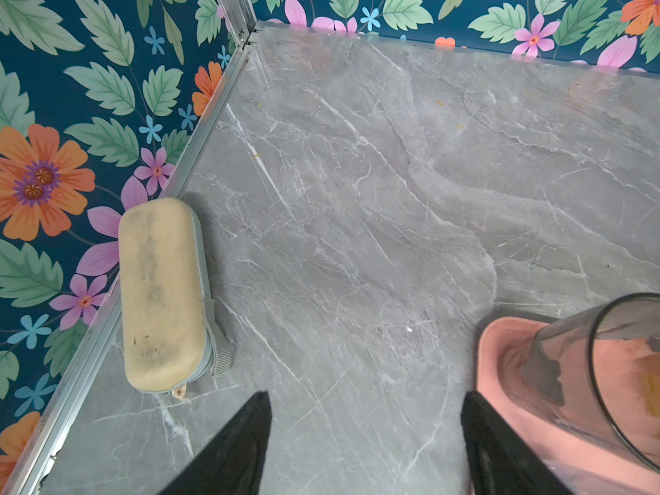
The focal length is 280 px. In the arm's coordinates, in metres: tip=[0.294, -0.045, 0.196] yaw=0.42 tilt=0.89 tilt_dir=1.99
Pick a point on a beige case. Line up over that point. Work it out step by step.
Beige case: pixel (160, 295)
Spot straight below the gripper: (366, 394)
Gap right in the picture: about -0.188 m
Gap up in the picture: about 0.080 m
Picture right, in the arm's axes = (cos(yaw), sin(yaw)) = (cos(0.42), sin(0.42)) = (0.913, 0.408)
Picture up, in the arm's axes = (-sin(yaw), cos(yaw)) = (-0.408, 0.913)
Move = gap right * picture right + gap up * picture up = -0.188 * (0.913, 0.408) + 0.080 * (-0.408, 0.913) = (-0.204, -0.004) m
Goal = tip + move = (0.294, -0.045) + (-0.204, -0.004) = (0.090, -0.049) m
Length of the move = sqrt((-0.204)^2 + (-0.004)^2) = 0.204 m
Lined up before the move (within 0.02 m)? 0.204 >= 0.02, so no
